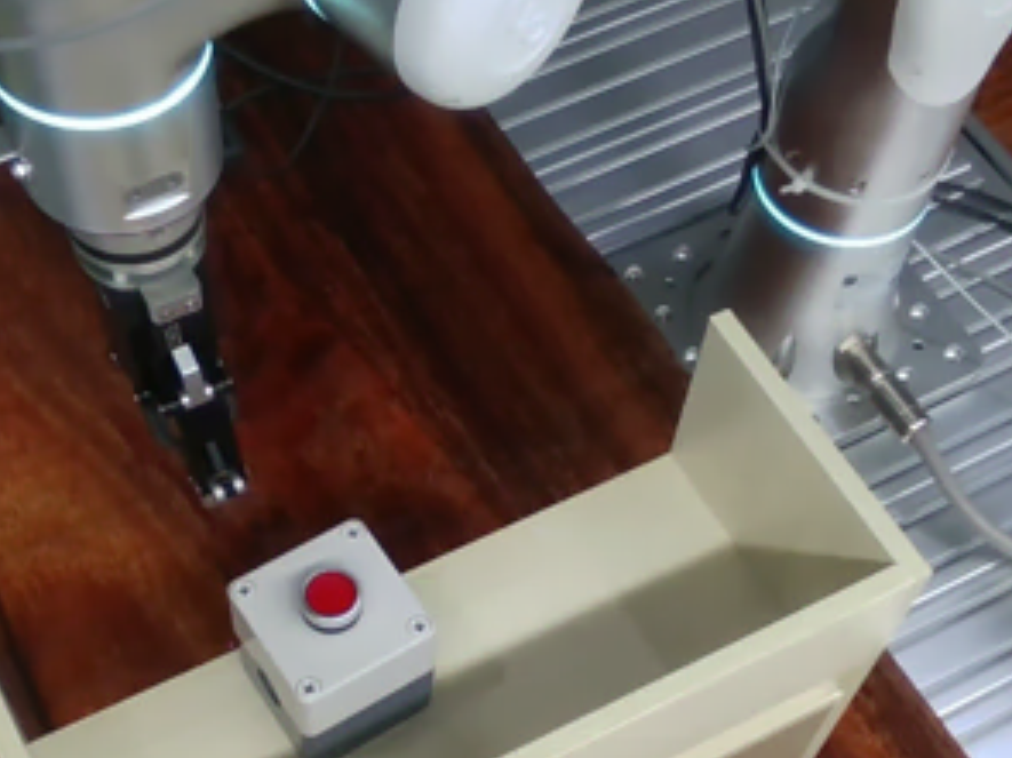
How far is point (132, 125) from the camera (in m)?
0.689
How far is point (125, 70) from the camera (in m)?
0.655
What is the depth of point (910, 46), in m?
0.911
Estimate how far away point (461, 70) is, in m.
0.631
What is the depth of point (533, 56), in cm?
65.5
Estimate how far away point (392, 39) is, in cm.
62.7
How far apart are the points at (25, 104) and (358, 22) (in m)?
0.150
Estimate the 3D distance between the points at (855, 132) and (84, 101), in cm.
53.1
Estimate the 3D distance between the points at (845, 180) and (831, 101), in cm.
5.8
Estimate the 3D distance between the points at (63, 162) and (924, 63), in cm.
51.7
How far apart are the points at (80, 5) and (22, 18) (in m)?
0.026
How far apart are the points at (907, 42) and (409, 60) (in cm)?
41.2
